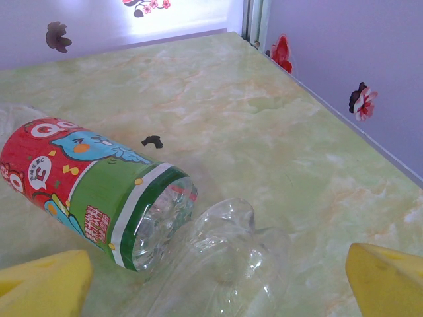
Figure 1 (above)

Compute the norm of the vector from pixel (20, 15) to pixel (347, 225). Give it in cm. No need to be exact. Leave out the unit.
45

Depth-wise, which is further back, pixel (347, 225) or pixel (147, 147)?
pixel (147, 147)

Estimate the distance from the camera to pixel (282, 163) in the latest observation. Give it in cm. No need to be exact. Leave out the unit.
23

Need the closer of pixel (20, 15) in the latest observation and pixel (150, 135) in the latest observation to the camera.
pixel (150, 135) in the latest observation

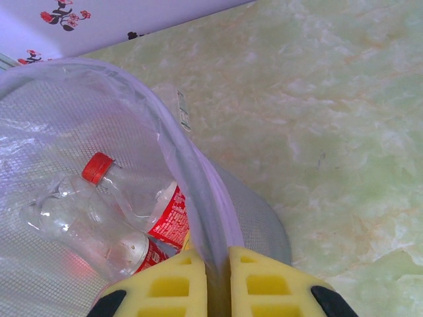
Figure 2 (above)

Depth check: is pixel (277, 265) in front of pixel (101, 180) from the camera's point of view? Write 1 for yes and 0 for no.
1

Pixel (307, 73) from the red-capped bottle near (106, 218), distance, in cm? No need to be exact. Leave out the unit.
33

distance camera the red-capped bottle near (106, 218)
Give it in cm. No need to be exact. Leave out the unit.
26

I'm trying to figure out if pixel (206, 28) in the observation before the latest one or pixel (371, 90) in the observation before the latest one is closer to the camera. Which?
pixel (371, 90) in the observation before the latest one

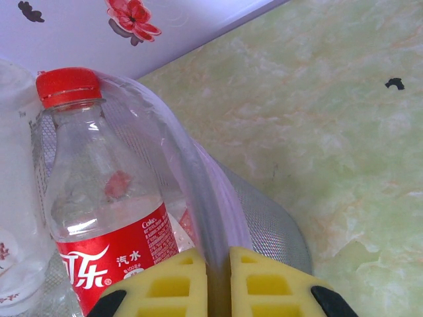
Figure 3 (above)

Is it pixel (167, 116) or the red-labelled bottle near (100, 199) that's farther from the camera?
red-labelled bottle near (100, 199)

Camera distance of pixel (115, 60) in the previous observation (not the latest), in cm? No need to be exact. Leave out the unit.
58

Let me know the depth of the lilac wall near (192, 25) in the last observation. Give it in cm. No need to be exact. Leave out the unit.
51

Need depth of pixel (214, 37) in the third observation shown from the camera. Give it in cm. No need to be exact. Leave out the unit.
53

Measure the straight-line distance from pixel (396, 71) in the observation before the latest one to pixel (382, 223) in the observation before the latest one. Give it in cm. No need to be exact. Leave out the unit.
20

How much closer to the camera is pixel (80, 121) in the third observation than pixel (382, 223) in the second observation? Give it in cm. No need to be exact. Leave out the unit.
15

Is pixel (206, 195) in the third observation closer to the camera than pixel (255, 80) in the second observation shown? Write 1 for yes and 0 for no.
1

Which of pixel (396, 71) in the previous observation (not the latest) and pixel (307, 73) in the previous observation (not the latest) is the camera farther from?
pixel (307, 73) in the previous observation (not the latest)

